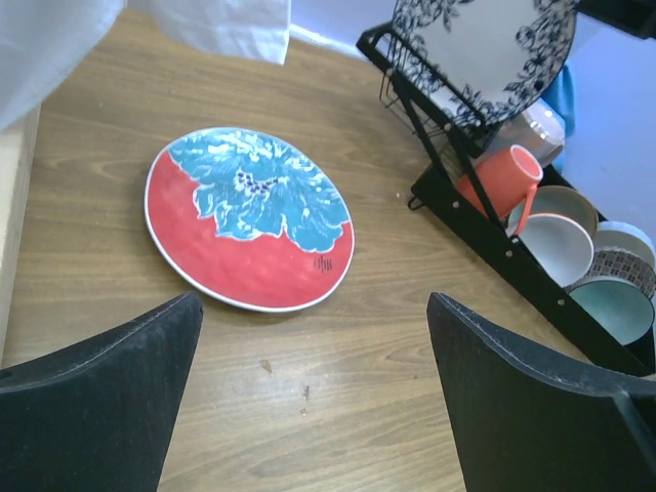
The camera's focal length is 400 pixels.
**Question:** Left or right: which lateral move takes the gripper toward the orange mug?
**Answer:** right

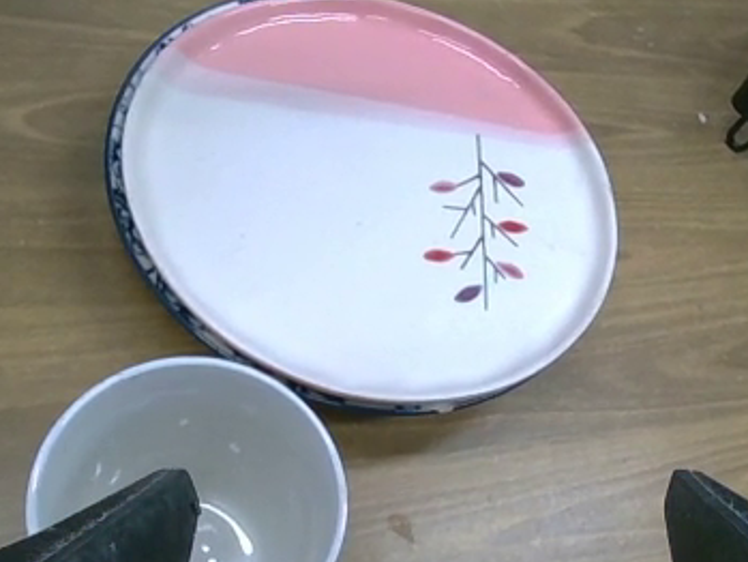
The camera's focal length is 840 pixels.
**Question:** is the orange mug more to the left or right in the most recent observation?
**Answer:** left

